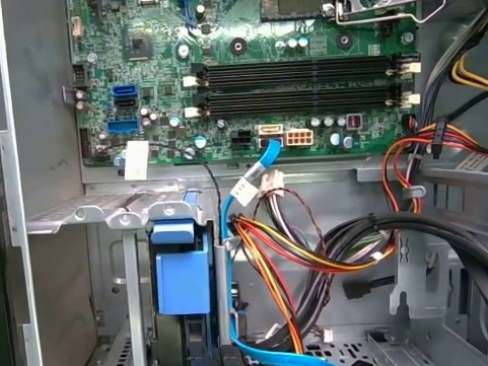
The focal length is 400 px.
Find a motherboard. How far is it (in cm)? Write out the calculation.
Location: (207, 59)
Opposite edges: (72, 63), (415, 50)
Size in the image = sqrt((415 - 72)^2 + (63 - 50)^2) = 343 px
Actual size: about 24.8 cm
Depth = focal length * actual size / size in the image = 400 * 24.8 / 343 = 28.9 cm
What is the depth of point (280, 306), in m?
0.25
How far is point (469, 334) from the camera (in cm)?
30.4
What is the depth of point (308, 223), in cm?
31.7
